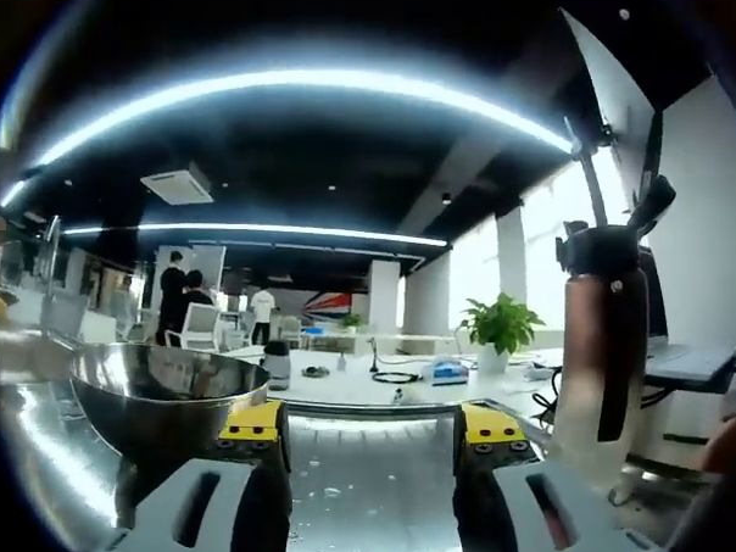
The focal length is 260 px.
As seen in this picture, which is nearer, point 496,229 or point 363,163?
point 363,163

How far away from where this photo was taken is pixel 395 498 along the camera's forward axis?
0.143 m

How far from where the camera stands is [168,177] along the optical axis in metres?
2.360

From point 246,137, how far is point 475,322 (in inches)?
104.98

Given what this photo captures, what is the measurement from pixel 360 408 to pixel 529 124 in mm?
2504

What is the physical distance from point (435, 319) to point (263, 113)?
4339mm

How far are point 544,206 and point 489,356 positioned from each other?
8.659ft

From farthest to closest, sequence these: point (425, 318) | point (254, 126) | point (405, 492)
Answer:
point (425, 318)
point (254, 126)
point (405, 492)

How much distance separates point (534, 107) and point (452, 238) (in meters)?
3.224

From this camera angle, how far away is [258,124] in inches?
81.10

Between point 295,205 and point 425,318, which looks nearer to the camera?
point 295,205

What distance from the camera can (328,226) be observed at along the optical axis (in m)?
4.301

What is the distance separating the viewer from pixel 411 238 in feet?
14.891

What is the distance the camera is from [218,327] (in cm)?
256.4

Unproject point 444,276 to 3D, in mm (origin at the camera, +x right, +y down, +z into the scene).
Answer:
(1446, -3, 4774)

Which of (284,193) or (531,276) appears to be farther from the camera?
(284,193)

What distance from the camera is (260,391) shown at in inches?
6.27

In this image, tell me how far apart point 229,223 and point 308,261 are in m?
1.933

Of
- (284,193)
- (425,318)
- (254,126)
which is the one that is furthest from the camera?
(425,318)

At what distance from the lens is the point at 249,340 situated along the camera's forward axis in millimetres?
2940

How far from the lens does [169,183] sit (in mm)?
2484

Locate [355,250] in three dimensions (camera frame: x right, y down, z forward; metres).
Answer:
(-0.255, -0.510, 5.149)

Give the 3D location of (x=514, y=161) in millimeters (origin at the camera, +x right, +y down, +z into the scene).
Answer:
(1651, -1319, 2388)
